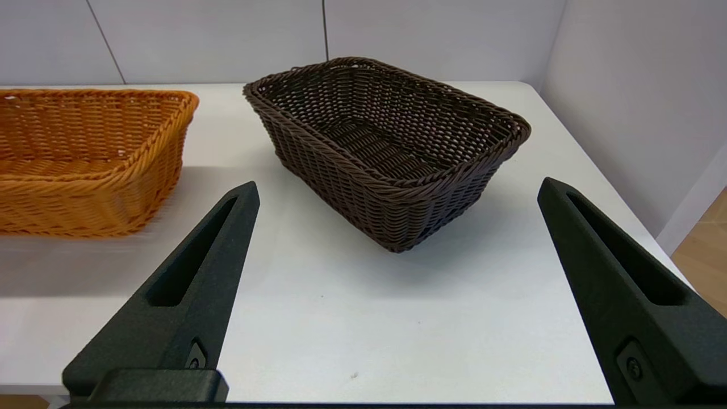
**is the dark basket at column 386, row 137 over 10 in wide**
no

